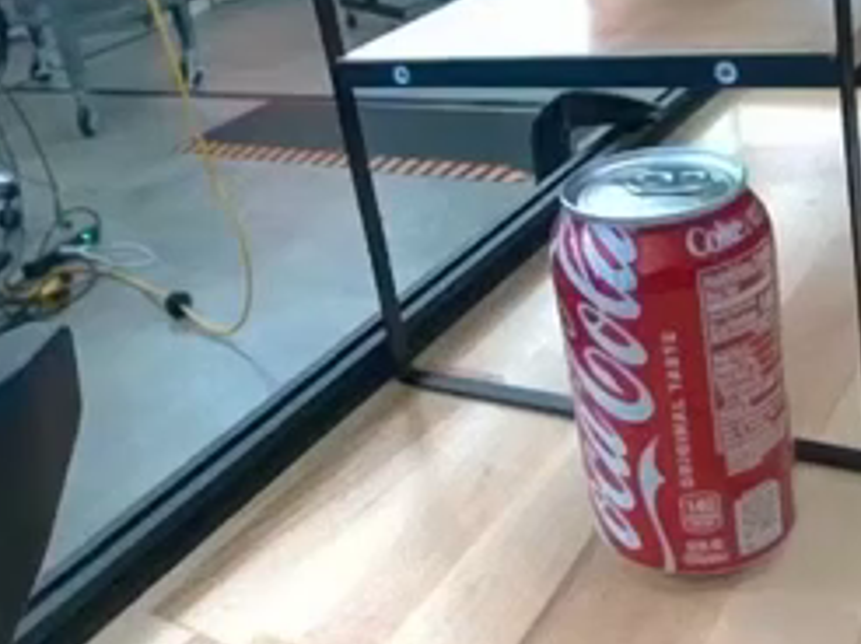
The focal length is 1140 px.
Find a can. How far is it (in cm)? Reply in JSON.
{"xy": [666, 278], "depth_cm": 31.7}
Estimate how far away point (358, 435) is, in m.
0.480
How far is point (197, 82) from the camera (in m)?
4.920
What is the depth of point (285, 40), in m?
5.213
